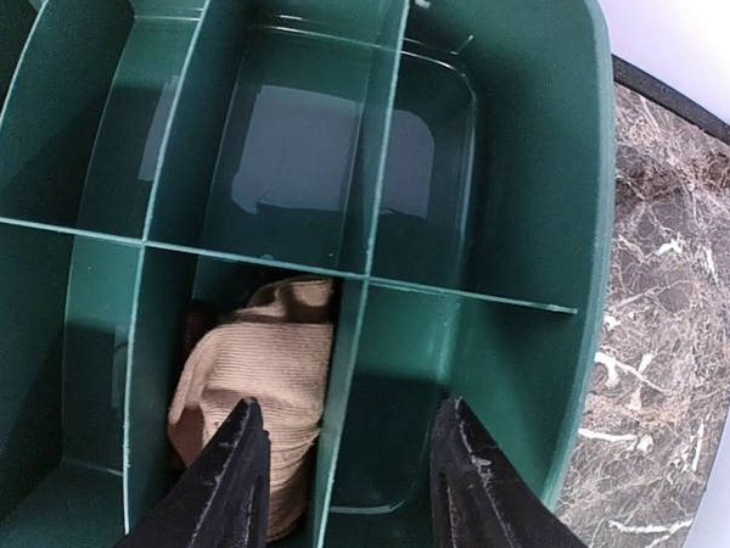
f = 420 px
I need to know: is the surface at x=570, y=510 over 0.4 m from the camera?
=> No
